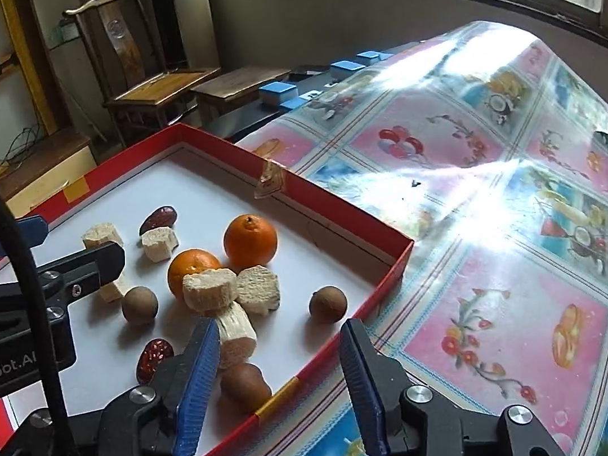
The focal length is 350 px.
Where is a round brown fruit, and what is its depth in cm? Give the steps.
Pixel: (138, 304)
Edges: (136, 286), (143, 323)
Size in the image = sqrt((143 - 136)^2 + (323 - 286)^2) = 38 px
Real size: about 2.2 cm
Depth = focal length * real size / size in the image = 350 * 2.2 / 38 = 20.3 cm
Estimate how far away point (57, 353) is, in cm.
8.4
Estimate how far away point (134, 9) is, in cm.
133.2
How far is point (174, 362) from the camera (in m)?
0.093
